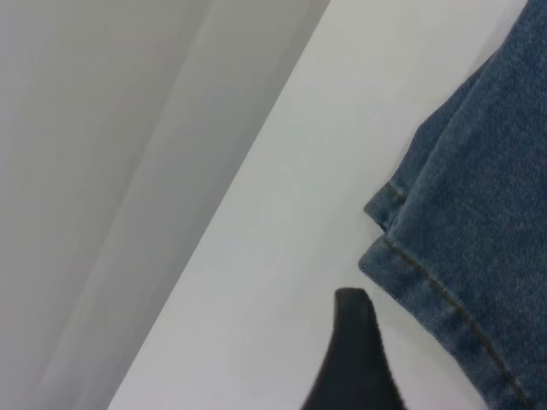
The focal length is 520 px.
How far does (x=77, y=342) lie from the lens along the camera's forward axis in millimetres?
415

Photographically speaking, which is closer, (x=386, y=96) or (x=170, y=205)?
(x=386, y=96)

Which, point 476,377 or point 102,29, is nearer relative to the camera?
point 476,377

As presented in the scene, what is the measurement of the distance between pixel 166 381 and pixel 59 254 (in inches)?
4.53

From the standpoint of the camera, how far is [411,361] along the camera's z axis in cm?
23.5

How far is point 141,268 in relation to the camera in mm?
392

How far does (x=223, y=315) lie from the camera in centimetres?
31.9

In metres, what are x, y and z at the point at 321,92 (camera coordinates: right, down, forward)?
(0.024, -0.066, 0.292)

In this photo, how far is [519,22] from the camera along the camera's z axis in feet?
0.72

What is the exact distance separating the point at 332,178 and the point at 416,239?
0.06 m

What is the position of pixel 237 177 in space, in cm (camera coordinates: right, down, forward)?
(-2.7, -2.1, 33.0)

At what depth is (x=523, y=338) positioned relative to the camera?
20.2 centimetres

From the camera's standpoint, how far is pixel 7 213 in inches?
12.79

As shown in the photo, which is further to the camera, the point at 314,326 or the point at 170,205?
the point at 170,205

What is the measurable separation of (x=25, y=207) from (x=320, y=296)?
19.4 centimetres

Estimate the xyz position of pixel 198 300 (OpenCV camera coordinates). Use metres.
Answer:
(-0.052, 0.057, 0.337)

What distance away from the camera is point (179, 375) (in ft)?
1.11

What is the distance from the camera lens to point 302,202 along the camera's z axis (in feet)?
0.95

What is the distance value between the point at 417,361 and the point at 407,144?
100 mm

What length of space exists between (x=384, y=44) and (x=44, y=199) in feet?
0.74

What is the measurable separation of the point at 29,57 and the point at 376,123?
18.4 centimetres
